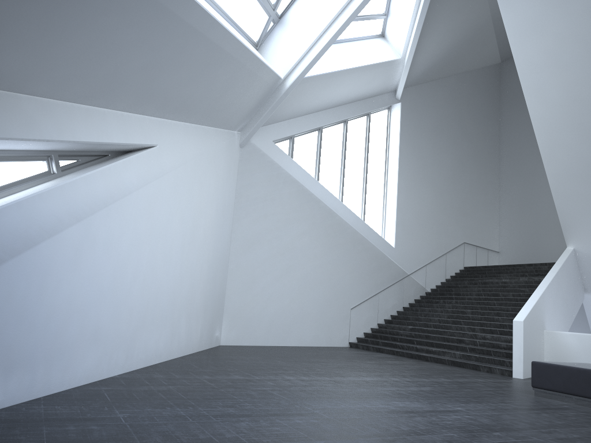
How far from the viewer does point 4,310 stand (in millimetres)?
4729

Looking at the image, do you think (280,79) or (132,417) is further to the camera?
(280,79)

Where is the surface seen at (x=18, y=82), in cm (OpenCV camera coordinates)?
(-278, -140, 513)

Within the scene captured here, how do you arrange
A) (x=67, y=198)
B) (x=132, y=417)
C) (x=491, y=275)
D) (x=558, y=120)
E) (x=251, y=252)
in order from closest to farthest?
(x=132, y=417), (x=67, y=198), (x=558, y=120), (x=251, y=252), (x=491, y=275)

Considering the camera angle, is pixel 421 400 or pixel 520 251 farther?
pixel 520 251

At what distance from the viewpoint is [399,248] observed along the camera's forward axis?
19695 mm

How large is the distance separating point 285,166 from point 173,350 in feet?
25.2

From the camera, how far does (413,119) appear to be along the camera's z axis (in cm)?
2097

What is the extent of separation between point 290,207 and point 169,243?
7.13 metres

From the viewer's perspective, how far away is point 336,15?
12104 mm

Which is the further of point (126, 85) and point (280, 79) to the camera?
point (280, 79)

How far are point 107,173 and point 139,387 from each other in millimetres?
2800

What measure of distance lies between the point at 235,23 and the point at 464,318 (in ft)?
36.9

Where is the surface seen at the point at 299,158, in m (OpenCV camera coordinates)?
(0.15, -2.11, 17.22)

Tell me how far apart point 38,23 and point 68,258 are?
8.19ft

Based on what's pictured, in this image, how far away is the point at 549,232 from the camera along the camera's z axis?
904 inches

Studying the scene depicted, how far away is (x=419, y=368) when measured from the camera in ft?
38.3

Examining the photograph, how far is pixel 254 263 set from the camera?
14810mm

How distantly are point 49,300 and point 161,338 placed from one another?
12.5 feet

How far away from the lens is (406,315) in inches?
741

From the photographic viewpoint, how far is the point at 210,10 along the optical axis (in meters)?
7.72

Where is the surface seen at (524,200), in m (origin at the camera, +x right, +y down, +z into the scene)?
(10.92, -1.01, 24.43)

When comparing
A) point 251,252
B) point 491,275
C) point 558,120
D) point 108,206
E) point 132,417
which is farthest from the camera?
point 491,275
